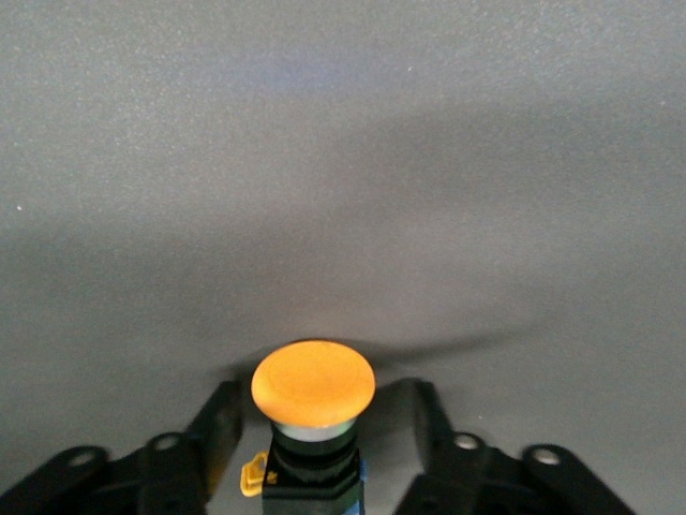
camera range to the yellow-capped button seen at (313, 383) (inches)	5.1
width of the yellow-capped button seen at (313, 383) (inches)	1.5
